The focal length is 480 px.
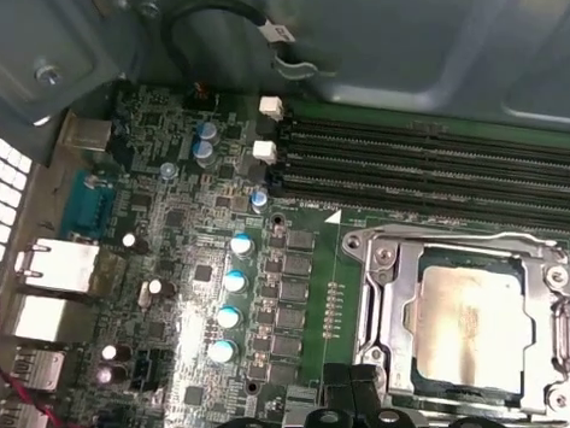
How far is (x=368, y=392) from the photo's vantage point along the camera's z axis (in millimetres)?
134

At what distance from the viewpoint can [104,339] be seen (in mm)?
191

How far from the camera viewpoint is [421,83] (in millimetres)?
197

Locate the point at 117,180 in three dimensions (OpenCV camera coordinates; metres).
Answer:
(-0.071, -0.014, 0.208)

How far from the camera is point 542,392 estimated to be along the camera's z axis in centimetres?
17.0

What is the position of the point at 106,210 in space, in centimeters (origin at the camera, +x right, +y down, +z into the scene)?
(-7.3, -0.2, 20.3)

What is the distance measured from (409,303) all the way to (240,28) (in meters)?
0.12

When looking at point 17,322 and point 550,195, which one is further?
point 550,195

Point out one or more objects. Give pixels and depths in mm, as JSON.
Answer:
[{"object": "silver cpu cover", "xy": [386, 311], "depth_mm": 183}]

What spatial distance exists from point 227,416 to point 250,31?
14.3 cm

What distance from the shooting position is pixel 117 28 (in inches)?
6.32

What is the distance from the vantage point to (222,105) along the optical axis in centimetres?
21.7

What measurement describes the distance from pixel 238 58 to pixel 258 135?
3.4 cm

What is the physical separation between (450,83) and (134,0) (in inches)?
4.85

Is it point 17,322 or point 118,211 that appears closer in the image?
point 17,322

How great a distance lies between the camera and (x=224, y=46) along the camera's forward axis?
0.609 feet

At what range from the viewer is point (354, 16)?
16.4cm
